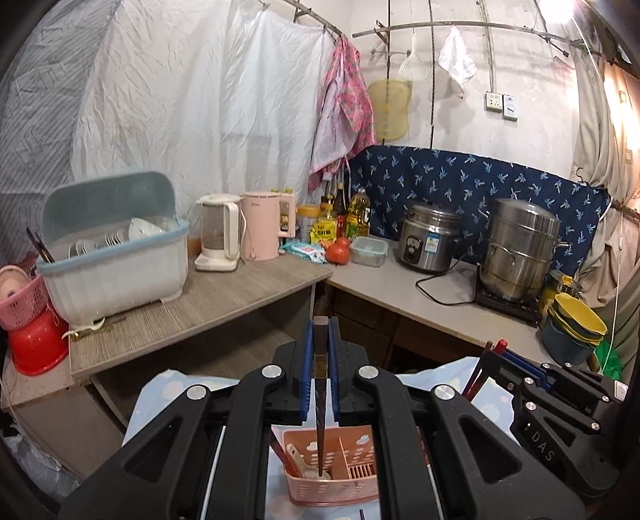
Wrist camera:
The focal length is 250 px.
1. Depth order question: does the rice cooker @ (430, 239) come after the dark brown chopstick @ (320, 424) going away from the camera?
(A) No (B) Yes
(B)
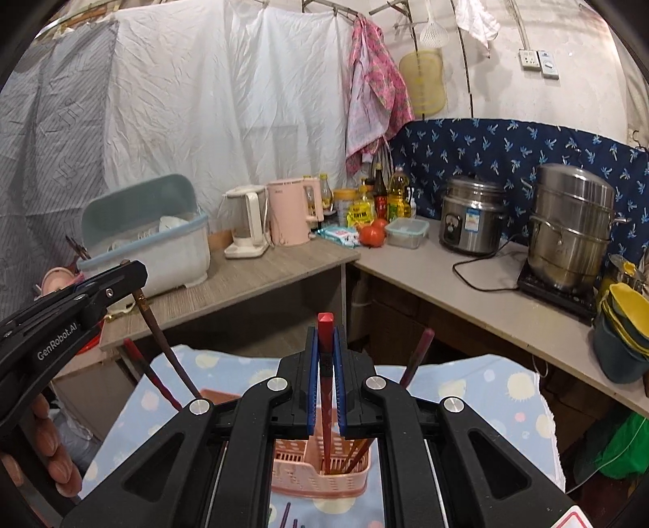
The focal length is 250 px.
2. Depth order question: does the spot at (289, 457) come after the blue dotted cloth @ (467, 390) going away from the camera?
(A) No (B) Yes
(A)
